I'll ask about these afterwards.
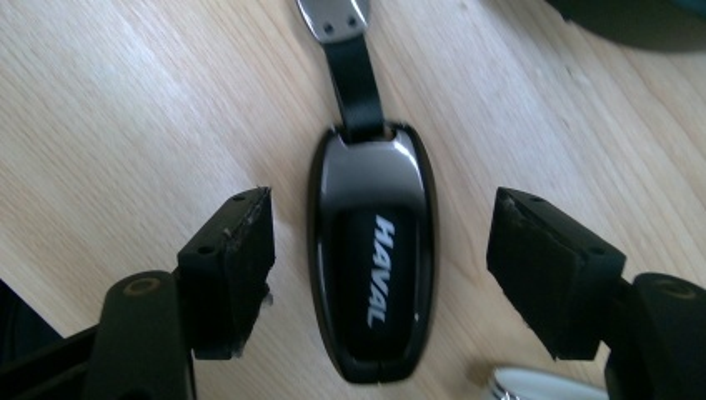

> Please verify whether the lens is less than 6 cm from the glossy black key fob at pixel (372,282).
Nope
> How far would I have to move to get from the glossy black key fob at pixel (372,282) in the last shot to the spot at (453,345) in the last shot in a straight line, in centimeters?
Roughly 5.0 cm
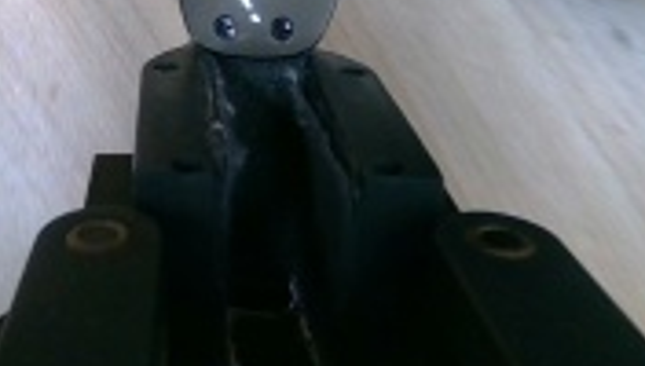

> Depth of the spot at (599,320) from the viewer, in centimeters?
Roughly 6.9 cm
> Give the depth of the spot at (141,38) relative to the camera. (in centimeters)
Roughly 13.8 cm
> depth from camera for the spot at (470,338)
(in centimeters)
Roughly 7.0 cm
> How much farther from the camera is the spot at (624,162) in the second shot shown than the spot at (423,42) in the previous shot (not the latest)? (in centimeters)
4.8 cm
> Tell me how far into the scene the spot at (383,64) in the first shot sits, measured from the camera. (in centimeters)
Roughly 11.2 cm
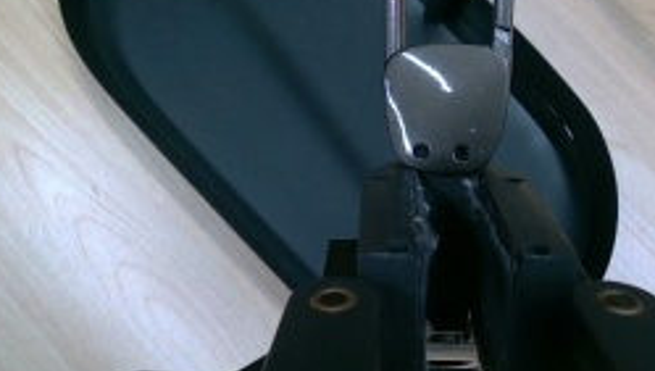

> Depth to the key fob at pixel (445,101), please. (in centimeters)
Roughly 9.7 cm
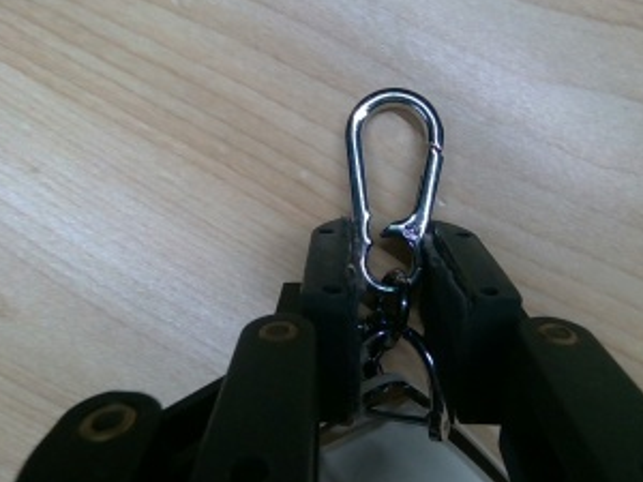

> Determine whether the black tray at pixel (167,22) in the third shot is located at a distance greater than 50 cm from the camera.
Nope
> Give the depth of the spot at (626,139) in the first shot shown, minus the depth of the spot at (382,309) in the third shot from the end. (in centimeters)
3.5 cm
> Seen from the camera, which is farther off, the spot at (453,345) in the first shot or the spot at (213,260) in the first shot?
The spot at (453,345) in the first shot
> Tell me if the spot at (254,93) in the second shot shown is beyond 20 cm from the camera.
Nope
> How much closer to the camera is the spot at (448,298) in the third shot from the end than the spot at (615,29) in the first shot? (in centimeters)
2.9 cm
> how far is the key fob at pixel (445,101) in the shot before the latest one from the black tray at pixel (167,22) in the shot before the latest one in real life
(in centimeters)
Roughly 22.8 cm
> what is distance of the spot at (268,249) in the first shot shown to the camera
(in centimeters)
Roughly 9.5 cm
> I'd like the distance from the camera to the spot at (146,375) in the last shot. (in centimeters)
Roughly 11.2 cm
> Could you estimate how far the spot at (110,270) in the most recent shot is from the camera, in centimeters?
Roughly 11.0 cm
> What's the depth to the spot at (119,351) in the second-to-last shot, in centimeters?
Roughly 27.8 cm
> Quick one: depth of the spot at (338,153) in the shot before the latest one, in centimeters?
Roughly 28.0 cm
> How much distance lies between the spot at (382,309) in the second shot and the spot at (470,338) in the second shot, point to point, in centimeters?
Roughly 1.6 cm
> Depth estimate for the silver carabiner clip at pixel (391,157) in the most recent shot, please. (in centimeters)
Roughly 10.8 cm
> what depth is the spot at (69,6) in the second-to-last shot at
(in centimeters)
Roughly 28.9 cm
